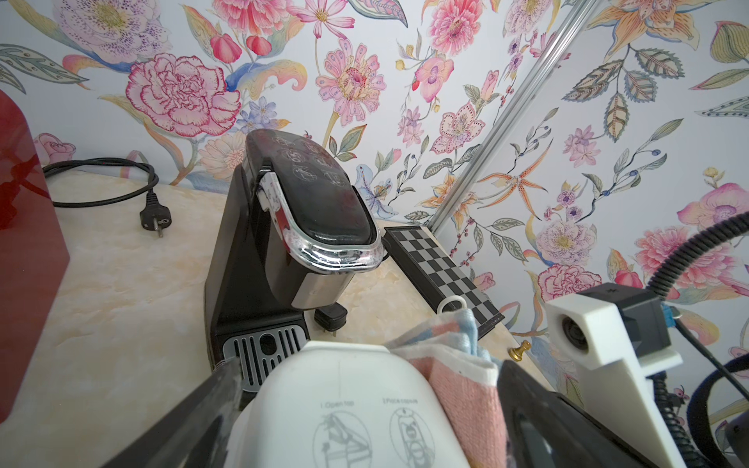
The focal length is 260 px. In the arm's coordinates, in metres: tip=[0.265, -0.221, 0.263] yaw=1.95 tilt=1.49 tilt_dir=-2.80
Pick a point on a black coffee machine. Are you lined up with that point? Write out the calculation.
Black coffee machine: at (297, 239)
Spot straight below the gripper: (342, 411)
Gap right in the image ≈ -0.041 m
Gap up in the image ≈ 0.100 m
Image right, in the arm's axes = (cos(yaw), sin(yaw)) = (cos(1.95), sin(1.95)) = (-0.370, 0.929)
Image up, in the arm's axes = (-sin(yaw), cos(yaw)) = (-0.929, -0.370)
Move = gap right · image right + gap up · image up = -0.041 · (-0.370, 0.929) + 0.100 · (-0.929, -0.370) = (-0.078, -0.075) m
New position = tip + move = (0.265, -0.221) + (-0.078, -0.075) = (0.187, -0.296) m
Distance to move = √((-0.078)² + (-0.075)²) = 0.108 m
Lined up (within 0.02 m)? 0.108 ≥ 0.02, so no
